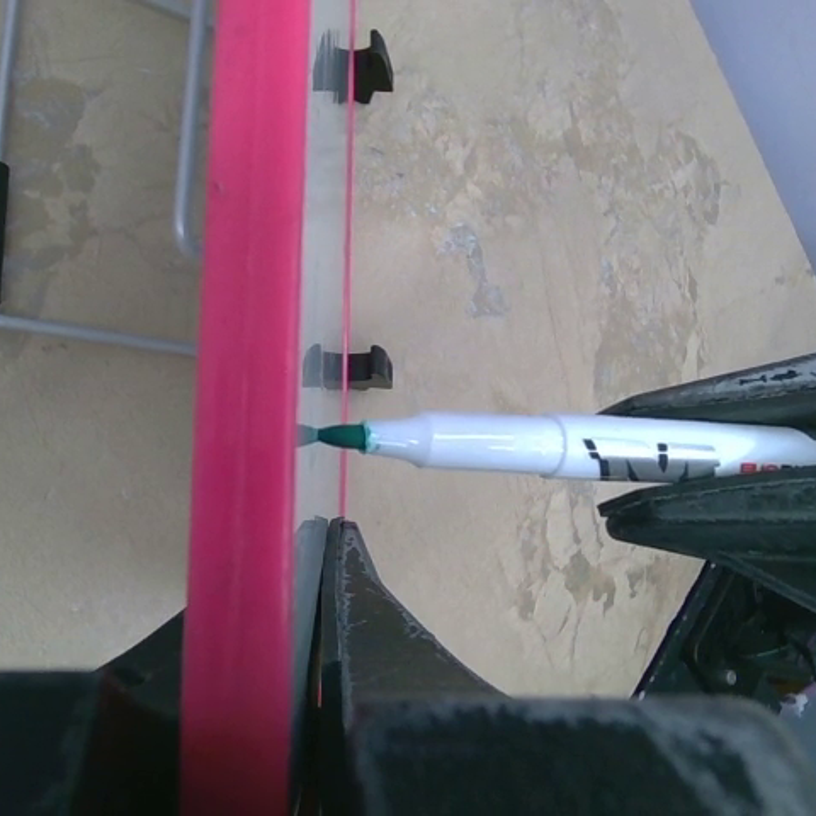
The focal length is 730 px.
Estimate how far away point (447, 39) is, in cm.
41.5
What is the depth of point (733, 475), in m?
0.117
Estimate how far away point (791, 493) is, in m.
0.115
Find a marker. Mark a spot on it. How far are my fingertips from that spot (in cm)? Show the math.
Where the fingertips would meet: pixel (313, 534), depth ≈ 14.8 cm
Marker: pixel (583, 446), depth ≈ 11.9 cm
Forward = object depth − fingertip depth = 11.9 − 14.8 = -2.9 cm
Right of the fingertips ≈ 4.6 cm
Down from the fingertips ≈ -1.9 cm
Straight-line distance = √(forward² + right² + down²) = √((-2.9)² + 4.6² + (-1.9)²) = 5.8 cm
